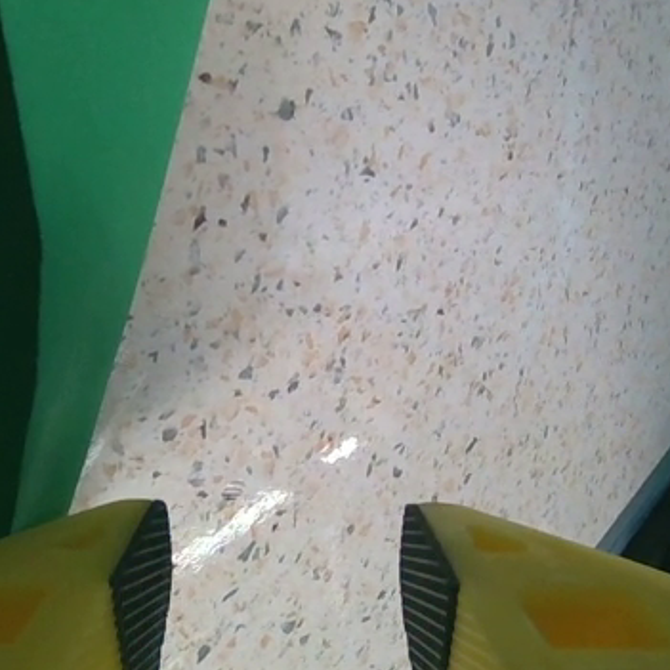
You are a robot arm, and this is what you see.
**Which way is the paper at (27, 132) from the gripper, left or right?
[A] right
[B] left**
[B]

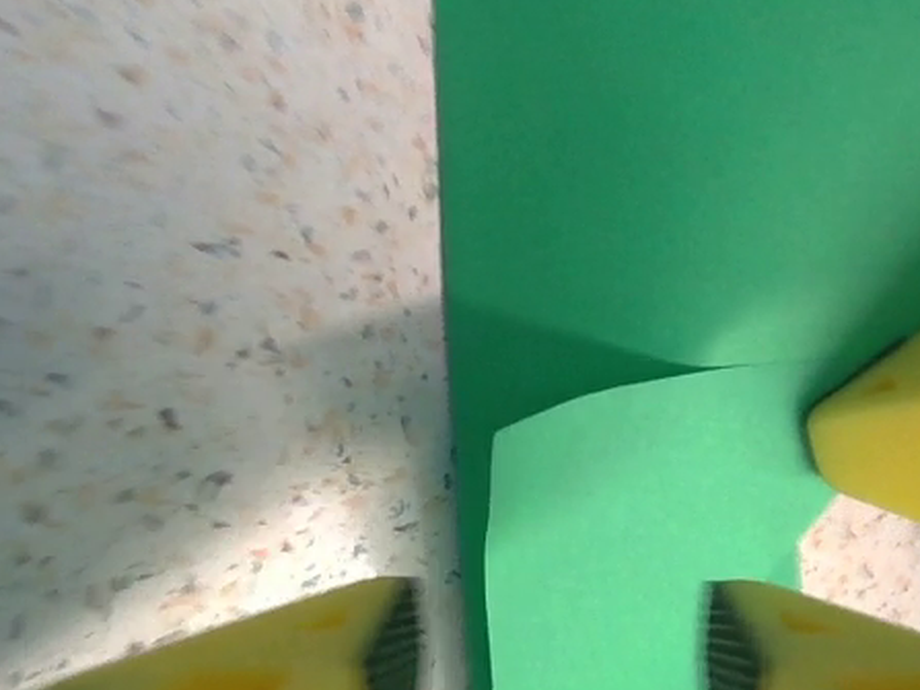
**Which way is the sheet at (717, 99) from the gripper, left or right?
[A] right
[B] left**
[A]

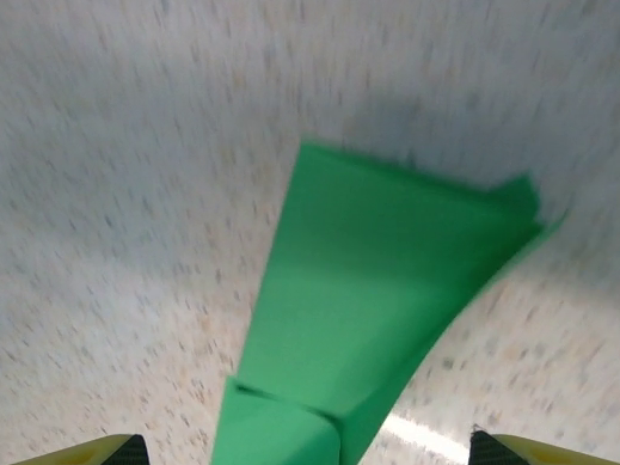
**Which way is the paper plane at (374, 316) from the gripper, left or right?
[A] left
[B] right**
[B]

